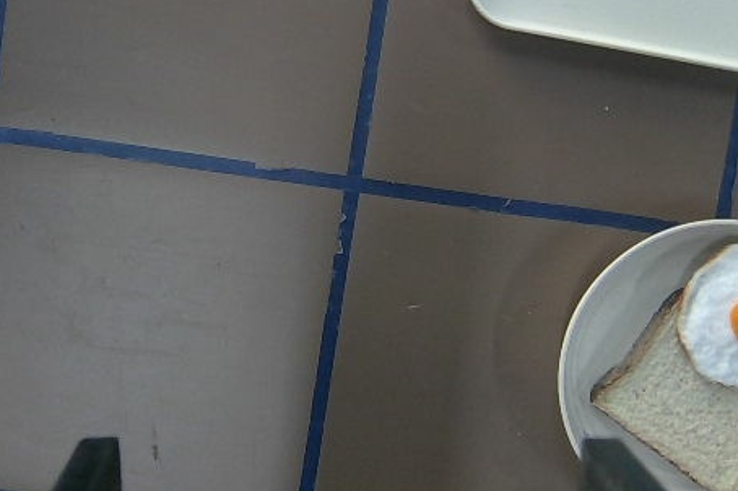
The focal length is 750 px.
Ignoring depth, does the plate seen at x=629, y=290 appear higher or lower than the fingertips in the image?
Higher
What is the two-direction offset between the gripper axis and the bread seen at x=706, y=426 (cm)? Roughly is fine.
Right: 25 cm and down: 13 cm
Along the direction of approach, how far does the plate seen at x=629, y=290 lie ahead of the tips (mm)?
322 mm
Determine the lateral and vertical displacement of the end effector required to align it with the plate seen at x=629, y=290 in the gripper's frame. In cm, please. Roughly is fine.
Right: 21 cm and down: 5 cm
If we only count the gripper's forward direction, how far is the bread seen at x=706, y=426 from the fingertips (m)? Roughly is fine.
0.31 m
